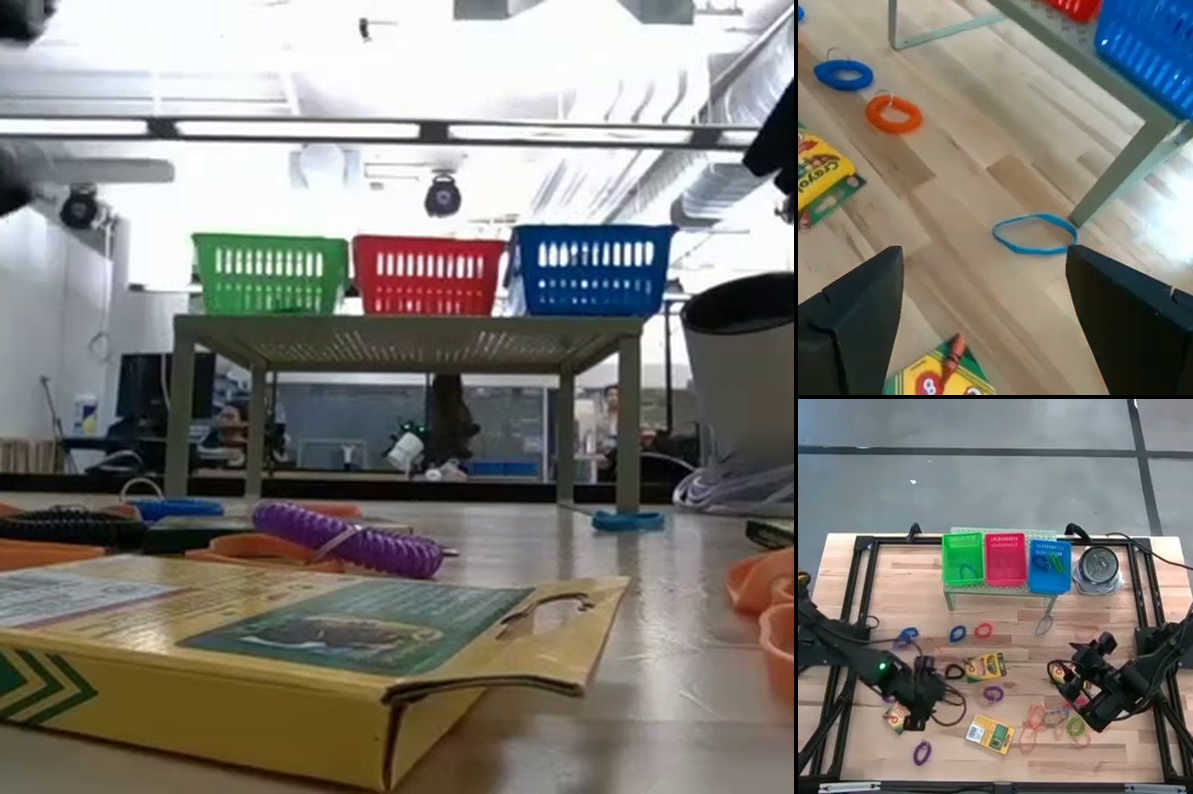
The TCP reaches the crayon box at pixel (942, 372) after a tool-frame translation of 21 millimetres to the left, 134 millimetres down and 79 millimetres forward.
